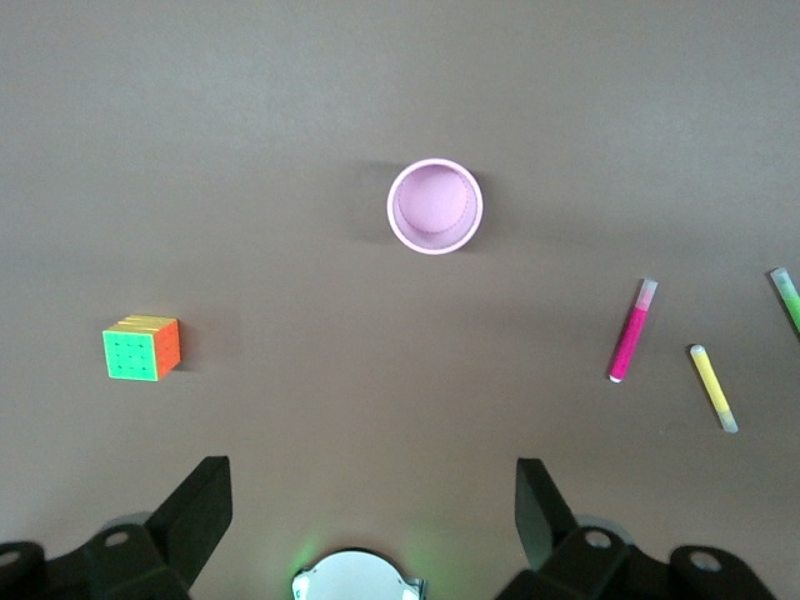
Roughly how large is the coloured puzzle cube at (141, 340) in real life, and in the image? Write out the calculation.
Real size ≈ 8.0 cm
Edge pixels: (141, 315), (141, 379)
Size in pixels = 379 - 315 = 64 px
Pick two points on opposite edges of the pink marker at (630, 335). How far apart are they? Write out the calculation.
Real size ≈ 13.1 cm
Edge pixels: (614, 382), (650, 281)
Size in pixels = √((650 - 614)² + (382 - 281)²) = 107 px
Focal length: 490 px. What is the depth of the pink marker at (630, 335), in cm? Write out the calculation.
Distance = focal length · real size / size in pixels = 490 · 13.1 / 107 = 60.0 cm
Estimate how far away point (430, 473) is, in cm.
65.9
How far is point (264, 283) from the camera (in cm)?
58.8
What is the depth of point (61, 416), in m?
0.655
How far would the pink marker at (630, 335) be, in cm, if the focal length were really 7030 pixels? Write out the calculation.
Distance = focal length · real size / size in pixels = 7030 · 13.1 / 107 = 860.7 cm
